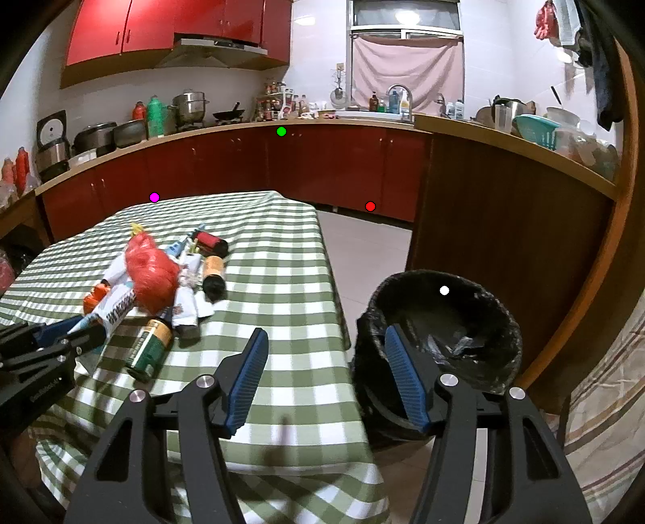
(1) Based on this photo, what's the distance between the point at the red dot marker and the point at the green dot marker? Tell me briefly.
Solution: My estimate is 97.0cm.
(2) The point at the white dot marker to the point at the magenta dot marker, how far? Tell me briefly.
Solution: 155.7cm or so.
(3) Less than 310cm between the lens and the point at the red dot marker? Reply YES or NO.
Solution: YES
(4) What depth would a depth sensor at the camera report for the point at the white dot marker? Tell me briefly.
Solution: It's roughly 36.7cm from the lens.
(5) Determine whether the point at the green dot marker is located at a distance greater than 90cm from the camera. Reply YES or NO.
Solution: YES
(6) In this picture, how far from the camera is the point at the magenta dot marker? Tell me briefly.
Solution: The point at the magenta dot marker sits about 118.6cm away.
